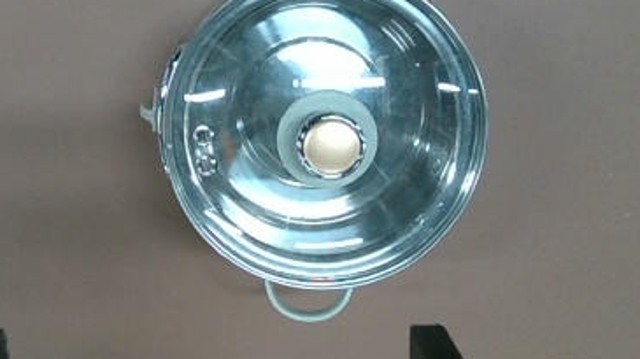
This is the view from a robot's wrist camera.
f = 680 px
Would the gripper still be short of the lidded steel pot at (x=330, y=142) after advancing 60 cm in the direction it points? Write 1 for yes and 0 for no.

0

